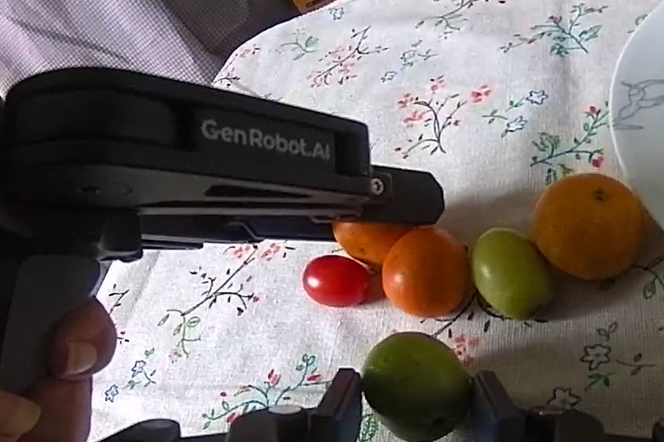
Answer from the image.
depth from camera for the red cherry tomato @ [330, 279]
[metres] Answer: 0.22 m
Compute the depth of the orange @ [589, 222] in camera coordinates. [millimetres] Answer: 166 mm
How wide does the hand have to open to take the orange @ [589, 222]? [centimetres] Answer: 3 cm
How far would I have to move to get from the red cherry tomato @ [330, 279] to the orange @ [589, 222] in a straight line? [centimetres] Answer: 10 cm
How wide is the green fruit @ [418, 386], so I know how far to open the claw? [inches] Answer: 1 in
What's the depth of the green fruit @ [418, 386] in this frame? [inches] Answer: 5 in
